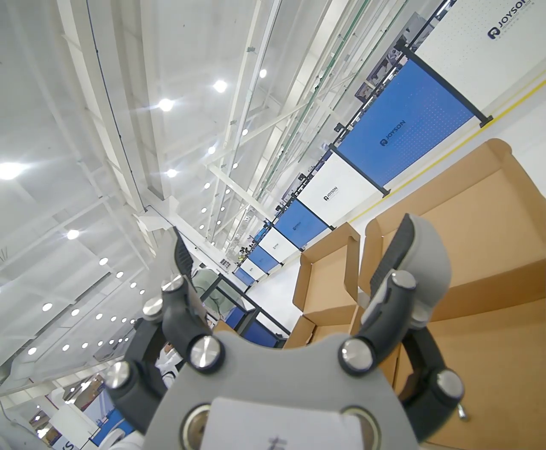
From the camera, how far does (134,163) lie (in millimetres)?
3780

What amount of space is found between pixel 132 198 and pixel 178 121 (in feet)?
5.974

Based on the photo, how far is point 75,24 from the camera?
1716 millimetres

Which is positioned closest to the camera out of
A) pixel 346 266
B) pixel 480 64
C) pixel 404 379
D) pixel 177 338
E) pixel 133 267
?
pixel 177 338

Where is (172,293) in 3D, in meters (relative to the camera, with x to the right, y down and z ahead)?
(-0.043, 0.034, 0.081)

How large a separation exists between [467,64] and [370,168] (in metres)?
1.591

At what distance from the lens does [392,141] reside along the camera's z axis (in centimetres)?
267.2

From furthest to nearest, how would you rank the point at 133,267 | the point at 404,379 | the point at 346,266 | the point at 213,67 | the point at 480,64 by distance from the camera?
1. the point at 133,267
2. the point at 213,67
3. the point at 480,64
4. the point at 346,266
5. the point at 404,379

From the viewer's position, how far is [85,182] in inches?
133.78

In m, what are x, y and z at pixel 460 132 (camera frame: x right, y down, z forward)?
(1.948, -0.842, 2.115)

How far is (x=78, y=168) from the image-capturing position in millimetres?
3165

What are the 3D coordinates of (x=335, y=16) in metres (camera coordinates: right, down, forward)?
(1.183, -4.089, 4.105)

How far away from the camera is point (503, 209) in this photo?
33.5 centimetres

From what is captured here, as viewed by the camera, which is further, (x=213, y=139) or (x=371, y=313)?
(x=213, y=139)

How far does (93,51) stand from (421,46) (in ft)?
11.113

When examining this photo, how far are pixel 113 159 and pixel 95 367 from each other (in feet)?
21.172

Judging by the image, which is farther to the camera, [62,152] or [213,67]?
[213,67]

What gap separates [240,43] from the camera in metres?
3.850

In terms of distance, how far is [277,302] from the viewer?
13.086 ft

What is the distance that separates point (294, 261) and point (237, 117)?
3870mm

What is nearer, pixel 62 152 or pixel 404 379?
pixel 404 379

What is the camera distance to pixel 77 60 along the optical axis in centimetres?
205.4

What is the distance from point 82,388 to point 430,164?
29.485ft
